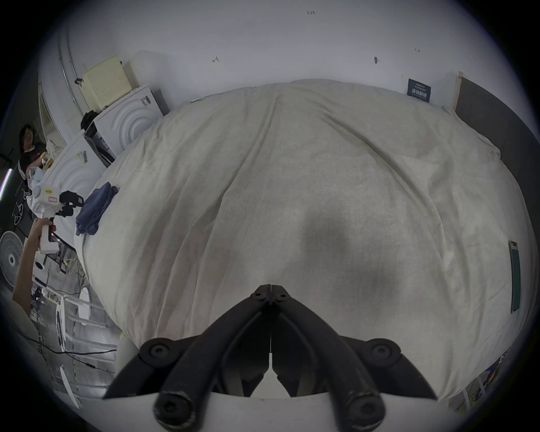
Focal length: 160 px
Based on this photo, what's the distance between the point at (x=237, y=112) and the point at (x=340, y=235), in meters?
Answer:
about 0.473 m
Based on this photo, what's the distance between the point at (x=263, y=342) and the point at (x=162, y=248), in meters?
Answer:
about 0.198 m
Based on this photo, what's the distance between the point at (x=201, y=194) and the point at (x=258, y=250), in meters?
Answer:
about 0.136 m
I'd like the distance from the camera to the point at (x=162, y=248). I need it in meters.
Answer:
about 0.195 m
